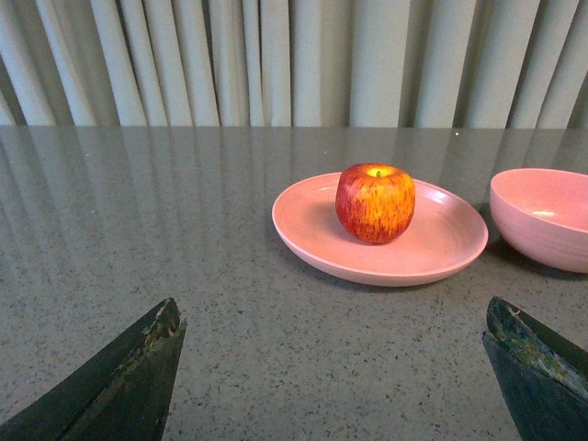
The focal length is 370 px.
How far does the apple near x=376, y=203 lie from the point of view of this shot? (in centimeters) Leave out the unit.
30.2
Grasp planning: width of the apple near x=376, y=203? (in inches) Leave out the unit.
2.7
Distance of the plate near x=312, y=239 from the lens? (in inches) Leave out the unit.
13.5
